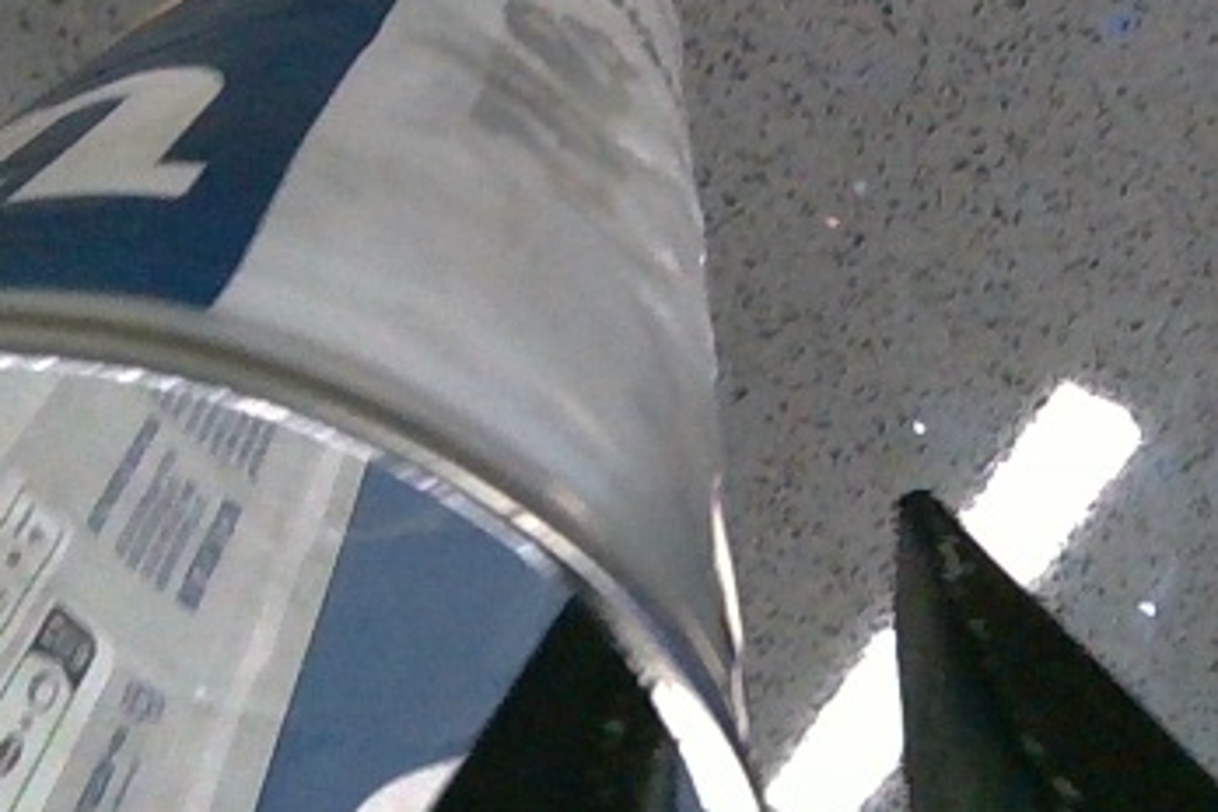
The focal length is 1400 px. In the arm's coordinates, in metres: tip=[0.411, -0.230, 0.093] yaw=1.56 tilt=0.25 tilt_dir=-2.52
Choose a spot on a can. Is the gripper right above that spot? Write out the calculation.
Can: at (12, 642)
Spot straight below the gripper: (757, 551)
Offset right in the image ≈ -0.076 m
Offset up in the image ≈ -0.032 m
Image right, in the arm's axes = (cos(yaw), sin(yaw)) = (cos(1.56), sin(1.56)) = (0.011, 1.000)
Image up, in the arm's axes = (-sin(yaw), cos(yaw)) = (-1.000, 0.011)
Move = offset right × image right + offset up × image up = -0.076 × (0.011, 1.000) + (-0.032) × (-1.000, 0.011) = (0.031, -0.076) m
Target = tip + move = (0.411, -0.230) + (0.031, -0.076) = (0.442, -0.306) m
Length of the move = √(0.031² + (-0.076)²) = 0.082 m
Lined up (within 0.02 m)? 0.082 ≥ 0.02, so no
